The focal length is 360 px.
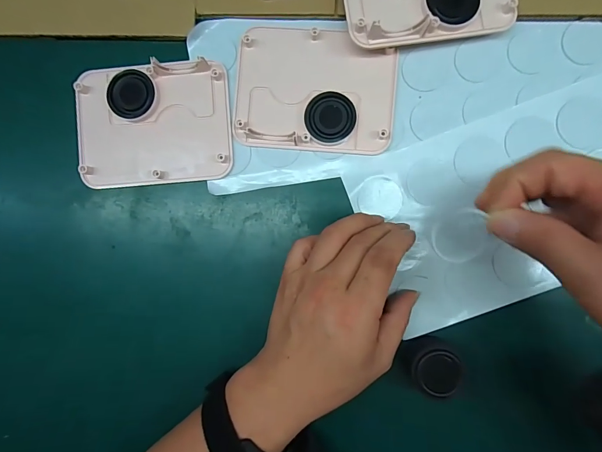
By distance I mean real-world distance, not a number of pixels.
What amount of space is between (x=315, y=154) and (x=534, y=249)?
0.164 metres

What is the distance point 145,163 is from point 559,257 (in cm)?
28.9

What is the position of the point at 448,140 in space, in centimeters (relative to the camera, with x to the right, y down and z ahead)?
(11.6, -6.7, 28.2)

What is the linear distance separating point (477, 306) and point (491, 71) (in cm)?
18.4

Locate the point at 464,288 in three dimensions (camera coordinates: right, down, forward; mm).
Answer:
(129, 49, 281)

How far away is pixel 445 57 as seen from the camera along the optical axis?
28.4 centimetres

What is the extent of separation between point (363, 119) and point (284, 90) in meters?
0.066

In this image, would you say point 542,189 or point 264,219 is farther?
point 264,219

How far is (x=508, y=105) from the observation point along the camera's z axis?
28.0 centimetres

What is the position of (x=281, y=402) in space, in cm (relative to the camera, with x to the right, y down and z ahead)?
(-1.2, 11.1, 22.7)

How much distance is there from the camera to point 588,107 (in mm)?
276

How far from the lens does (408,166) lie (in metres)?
0.283

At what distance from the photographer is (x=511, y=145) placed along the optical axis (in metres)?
0.278

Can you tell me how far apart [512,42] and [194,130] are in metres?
0.261

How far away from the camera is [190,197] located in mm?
293

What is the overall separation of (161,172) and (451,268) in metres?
0.242

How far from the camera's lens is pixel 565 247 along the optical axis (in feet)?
0.589

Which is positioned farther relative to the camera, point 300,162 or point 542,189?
point 300,162

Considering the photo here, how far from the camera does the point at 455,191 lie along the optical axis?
0.919 ft

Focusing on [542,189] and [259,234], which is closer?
[542,189]

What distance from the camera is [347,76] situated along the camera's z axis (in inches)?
11.23
